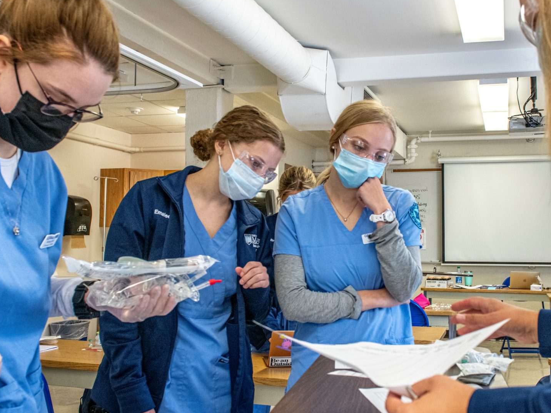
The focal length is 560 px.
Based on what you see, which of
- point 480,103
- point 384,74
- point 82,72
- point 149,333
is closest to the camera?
point 82,72

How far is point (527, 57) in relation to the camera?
5.09m

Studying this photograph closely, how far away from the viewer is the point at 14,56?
3.56ft

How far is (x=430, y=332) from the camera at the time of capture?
343 cm

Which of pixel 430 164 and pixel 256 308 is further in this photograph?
pixel 430 164

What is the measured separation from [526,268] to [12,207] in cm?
865

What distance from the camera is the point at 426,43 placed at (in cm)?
518

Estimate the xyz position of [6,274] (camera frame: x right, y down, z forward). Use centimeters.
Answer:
(-48, 12, 106)

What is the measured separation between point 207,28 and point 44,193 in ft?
12.7

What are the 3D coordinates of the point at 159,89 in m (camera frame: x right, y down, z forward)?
(-0.94, -0.96, 4.72)

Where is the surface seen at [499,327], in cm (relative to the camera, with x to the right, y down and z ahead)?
(32, 17, 77)

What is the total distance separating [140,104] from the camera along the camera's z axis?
694cm

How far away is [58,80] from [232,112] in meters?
1.03

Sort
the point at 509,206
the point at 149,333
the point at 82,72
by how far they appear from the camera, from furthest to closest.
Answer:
the point at 509,206
the point at 149,333
the point at 82,72

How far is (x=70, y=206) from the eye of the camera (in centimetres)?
641

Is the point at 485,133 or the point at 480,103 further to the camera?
the point at 485,133

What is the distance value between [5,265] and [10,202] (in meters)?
0.15

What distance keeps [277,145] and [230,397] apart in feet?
2.92

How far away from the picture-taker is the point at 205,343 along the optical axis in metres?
1.78

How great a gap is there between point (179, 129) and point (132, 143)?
1.02 m

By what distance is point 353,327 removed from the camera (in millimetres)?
1808

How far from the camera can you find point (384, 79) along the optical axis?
220 inches

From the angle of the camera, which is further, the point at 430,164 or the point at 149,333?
the point at 430,164
